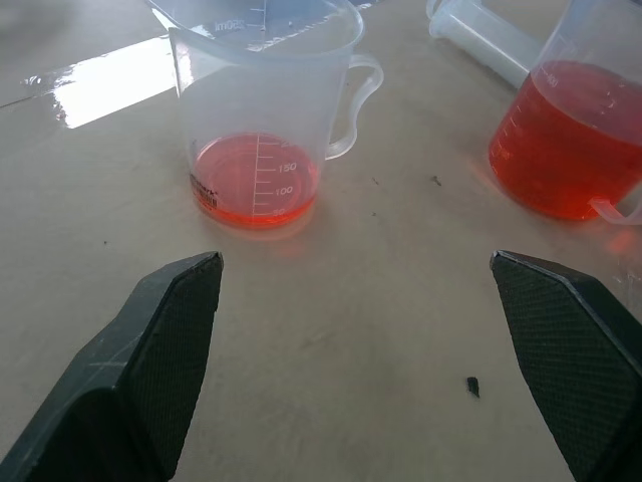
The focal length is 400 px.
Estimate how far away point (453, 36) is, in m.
0.34
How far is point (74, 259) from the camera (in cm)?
16.2
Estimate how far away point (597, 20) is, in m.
0.18
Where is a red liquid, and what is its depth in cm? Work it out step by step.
Position in the image: (560, 171)
Edge pixels: (543, 212), (607, 70)
Apparent span = √((607 - 543)² + (212 - 70)²) = 156 px
Actual span ≈ 7.6 cm
Distance = focal length × actual span / apparent span = 400 × 7.6 / 156 = 19.5 cm
